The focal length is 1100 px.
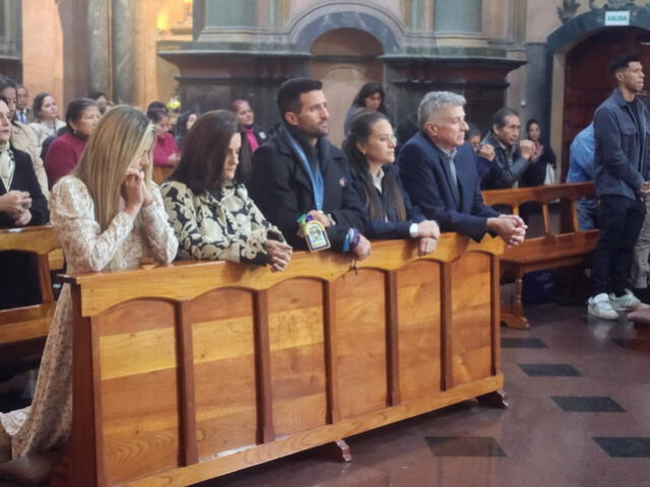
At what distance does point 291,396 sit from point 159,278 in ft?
2.74

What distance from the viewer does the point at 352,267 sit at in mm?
4539

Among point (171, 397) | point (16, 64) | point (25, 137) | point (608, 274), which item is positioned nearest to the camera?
point (171, 397)

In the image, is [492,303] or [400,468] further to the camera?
[492,303]

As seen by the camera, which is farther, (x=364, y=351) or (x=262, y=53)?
(x=262, y=53)

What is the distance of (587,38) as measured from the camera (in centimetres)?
1396

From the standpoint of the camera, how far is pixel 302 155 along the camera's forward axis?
4.68 m

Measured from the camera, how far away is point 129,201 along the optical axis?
387 cm

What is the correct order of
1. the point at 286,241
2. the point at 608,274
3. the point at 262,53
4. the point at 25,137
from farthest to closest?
the point at 262,53
the point at 608,274
the point at 25,137
the point at 286,241

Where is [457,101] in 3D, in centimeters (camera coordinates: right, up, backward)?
(65, 69, -535)

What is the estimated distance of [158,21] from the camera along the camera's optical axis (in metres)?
14.8

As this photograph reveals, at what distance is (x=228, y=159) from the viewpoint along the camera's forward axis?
4.23 metres

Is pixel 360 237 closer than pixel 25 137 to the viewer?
Yes

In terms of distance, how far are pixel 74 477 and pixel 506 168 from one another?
424cm

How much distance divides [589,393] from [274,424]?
1982mm

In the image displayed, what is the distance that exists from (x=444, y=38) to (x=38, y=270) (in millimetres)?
6014

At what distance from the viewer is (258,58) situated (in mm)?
9945

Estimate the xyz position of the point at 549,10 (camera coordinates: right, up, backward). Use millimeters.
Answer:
(2874, 2978, -14023)

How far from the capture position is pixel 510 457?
14.9 feet

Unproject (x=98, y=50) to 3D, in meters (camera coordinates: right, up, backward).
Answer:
(-2.96, 2.53, -14.34)

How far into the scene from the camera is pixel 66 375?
398 centimetres

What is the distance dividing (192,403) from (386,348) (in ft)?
3.54

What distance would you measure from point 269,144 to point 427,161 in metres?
0.93
